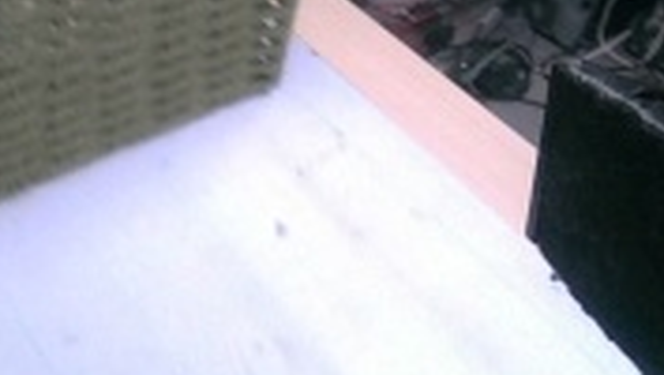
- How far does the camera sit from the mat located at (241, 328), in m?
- 0.320 metres
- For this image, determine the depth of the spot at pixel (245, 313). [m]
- 0.325 metres
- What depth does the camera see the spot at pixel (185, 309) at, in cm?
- 31.9 centimetres
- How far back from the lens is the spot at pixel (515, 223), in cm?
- 40.4 centimetres
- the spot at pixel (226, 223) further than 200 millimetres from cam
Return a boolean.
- True
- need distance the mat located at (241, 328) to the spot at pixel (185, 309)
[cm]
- 2.3 centimetres
